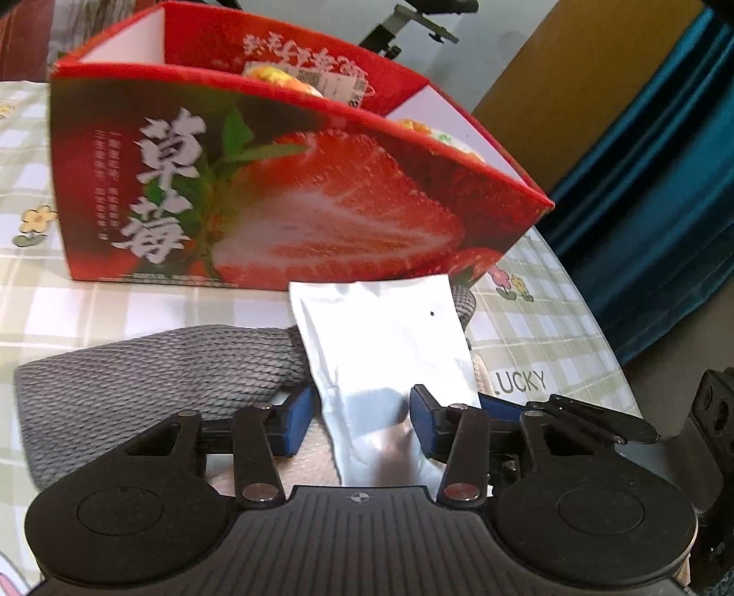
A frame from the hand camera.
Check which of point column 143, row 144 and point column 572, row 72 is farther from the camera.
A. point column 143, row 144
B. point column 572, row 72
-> B.
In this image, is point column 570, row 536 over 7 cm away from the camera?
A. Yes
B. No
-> B.
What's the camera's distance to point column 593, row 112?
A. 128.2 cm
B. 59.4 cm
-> B.
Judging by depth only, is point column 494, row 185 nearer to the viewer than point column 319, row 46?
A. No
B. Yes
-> B.
